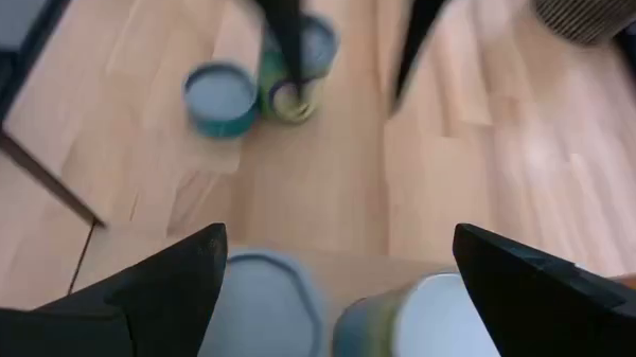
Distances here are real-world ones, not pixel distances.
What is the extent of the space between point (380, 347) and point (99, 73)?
1.097 ft

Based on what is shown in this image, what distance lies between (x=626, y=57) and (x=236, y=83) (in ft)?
1.903

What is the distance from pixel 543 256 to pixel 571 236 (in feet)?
1.132

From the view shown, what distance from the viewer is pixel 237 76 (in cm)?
31.4

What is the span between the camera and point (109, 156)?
28.4 centimetres

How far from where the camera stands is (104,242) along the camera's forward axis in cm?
21.3

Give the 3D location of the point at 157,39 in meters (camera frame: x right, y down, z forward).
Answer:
(-0.165, -0.143, 0.348)

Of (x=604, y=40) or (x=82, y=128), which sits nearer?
(x=82, y=128)

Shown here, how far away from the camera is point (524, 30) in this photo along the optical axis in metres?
0.495

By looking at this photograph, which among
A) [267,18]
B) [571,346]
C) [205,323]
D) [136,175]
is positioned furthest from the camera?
[136,175]

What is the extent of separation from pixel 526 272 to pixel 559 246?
33.5 cm

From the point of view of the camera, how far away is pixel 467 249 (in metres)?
0.099

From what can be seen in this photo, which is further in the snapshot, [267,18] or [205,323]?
[267,18]

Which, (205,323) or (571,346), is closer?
(571,346)

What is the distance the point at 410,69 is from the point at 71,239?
0.860ft

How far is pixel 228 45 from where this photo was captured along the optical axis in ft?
1.195

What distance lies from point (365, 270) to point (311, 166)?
0.382 feet

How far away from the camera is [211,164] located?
0.301 metres

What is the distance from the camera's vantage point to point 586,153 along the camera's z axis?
0.412m

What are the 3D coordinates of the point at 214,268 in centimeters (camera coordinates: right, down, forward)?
(-2.8, 2.5, 9.3)

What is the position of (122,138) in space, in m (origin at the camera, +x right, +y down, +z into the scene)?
(-0.169, -0.035, 0.293)

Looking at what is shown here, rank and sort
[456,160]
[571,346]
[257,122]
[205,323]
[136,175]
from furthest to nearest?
[456,160] > [257,122] > [136,175] > [205,323] > [571,346]

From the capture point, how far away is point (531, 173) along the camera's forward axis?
0.379 m
